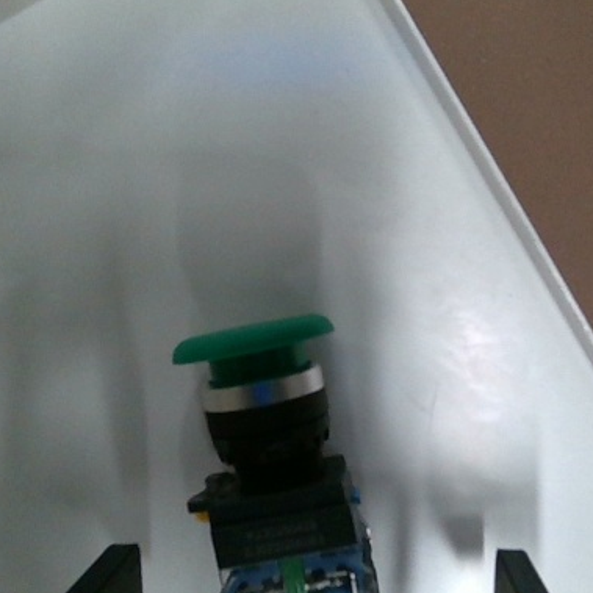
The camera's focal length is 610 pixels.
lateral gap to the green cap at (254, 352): Left 0.6in.
